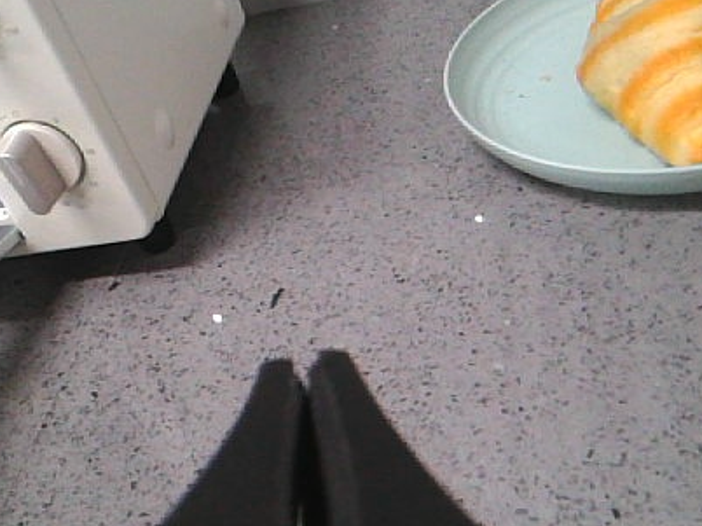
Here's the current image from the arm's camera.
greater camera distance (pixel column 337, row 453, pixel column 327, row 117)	pixel column 327, row 117
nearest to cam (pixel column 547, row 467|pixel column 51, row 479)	pixel column 547, row 467
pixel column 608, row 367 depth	297 millimetres
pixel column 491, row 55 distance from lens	447 millimetres
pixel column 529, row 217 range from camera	364 millimetres
